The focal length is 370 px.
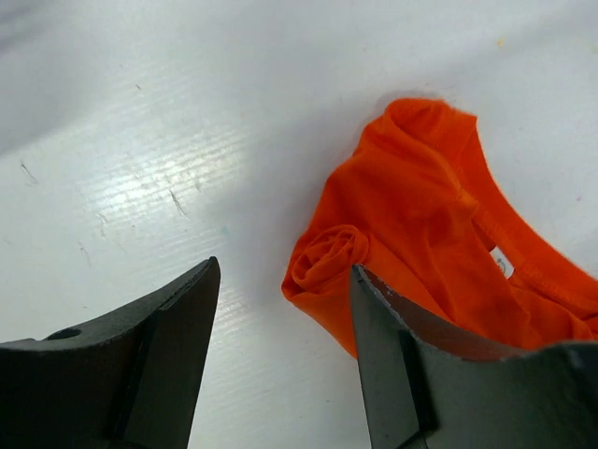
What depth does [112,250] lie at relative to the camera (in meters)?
0.223

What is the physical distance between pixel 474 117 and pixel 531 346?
0.161m

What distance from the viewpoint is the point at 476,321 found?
249 mm

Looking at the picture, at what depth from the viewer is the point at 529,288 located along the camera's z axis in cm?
25.3

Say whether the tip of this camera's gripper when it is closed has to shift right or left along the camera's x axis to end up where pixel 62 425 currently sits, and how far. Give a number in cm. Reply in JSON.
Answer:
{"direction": "left", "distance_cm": 3.2}

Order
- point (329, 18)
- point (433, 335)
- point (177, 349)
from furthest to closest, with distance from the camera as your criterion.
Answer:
1. point (329, 18)
2. point (177, 349)
3. point (433, 335)

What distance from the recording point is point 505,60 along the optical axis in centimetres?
22.7

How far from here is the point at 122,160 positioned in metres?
0.214

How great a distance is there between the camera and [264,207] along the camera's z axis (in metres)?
0.228

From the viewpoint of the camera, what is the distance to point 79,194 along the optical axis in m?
0.215

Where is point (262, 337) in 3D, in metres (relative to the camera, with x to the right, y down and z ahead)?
(-0.024, 0.073, 0.243)

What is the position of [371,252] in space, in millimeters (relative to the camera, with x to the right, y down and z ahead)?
(44, 15, 216)

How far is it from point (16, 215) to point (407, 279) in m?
0.237

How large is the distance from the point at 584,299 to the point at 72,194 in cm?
34.8

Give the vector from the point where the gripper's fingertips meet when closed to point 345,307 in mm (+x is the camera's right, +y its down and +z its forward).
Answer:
(32, 27, 55)

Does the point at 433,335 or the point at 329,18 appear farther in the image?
the point at 329,18

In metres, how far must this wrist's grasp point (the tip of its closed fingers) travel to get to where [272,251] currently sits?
0.085

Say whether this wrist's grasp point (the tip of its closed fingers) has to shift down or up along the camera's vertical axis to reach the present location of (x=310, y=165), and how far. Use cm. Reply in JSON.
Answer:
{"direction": "up", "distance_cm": 5.6}

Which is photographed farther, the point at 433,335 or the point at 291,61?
the point at 291,61

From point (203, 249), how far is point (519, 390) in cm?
20.5

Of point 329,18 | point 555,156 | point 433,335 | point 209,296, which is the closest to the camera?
point 433,335

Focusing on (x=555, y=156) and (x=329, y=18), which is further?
(x=555, y=156)

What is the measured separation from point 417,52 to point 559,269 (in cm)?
17.9

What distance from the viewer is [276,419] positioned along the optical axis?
0.255 meters

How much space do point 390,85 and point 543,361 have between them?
212 mm

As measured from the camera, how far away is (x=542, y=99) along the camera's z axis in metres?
0.234

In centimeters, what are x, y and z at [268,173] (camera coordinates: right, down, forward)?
(-1.8, -3.3, 22.4)
